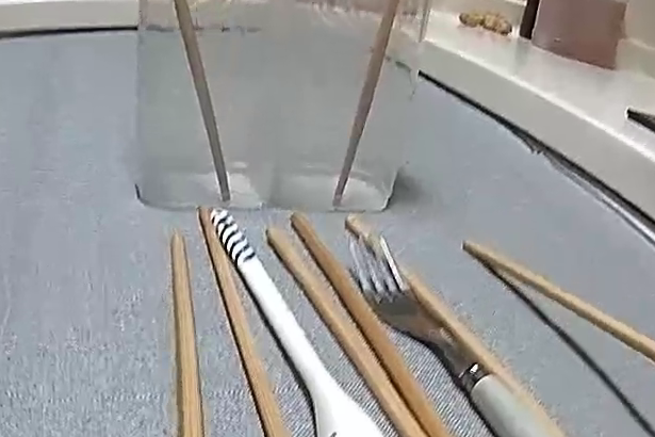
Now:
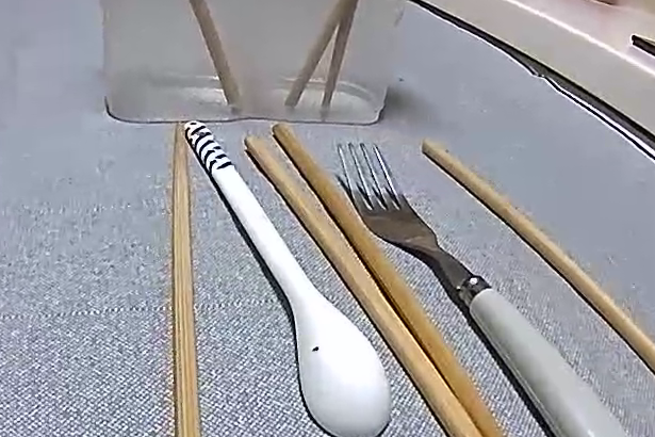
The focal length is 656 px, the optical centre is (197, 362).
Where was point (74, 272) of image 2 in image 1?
[118, 358]
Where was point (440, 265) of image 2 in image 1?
[444, 354]
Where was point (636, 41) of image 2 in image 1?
[631, 114]
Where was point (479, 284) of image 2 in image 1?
[480, 371]
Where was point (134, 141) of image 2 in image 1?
[164, 227]
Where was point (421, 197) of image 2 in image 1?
[426, 287]
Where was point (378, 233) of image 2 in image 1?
[387, 323]
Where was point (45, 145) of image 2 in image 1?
[82, 229]
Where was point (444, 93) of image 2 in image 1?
[448, 175]
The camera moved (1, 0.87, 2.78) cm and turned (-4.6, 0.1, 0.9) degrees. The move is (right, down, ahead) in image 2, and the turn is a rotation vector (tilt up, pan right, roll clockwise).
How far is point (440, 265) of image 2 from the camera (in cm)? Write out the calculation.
Same point in image 1: (444, 354)
Lens distortion: too large to triangulate
Estimated depth ≈ 21.0 cm
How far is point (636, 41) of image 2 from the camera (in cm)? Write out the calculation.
Same point in image 1: (631, 114)
Lens distortion: too large to triangulate
Estimated depth ≈ 40.8 cm
